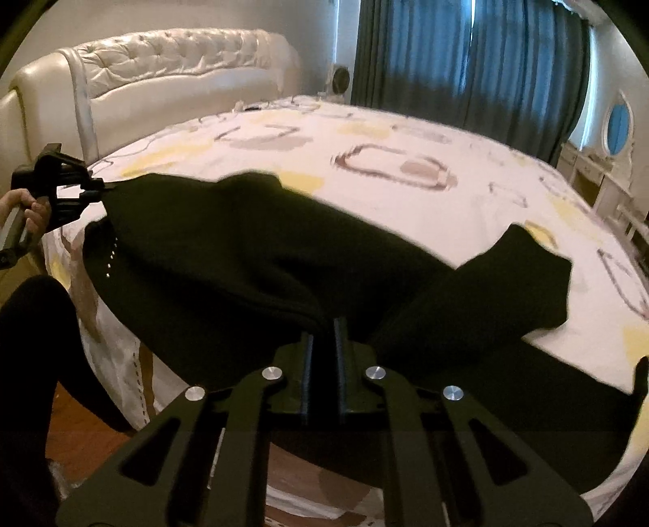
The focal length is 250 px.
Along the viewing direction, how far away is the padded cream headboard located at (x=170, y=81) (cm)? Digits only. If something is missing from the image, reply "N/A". 72.5
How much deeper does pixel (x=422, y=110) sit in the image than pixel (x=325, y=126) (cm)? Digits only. 158.4
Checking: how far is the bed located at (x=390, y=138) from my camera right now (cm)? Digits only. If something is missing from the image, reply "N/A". 71.8
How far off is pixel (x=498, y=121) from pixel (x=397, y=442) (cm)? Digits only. 325.1
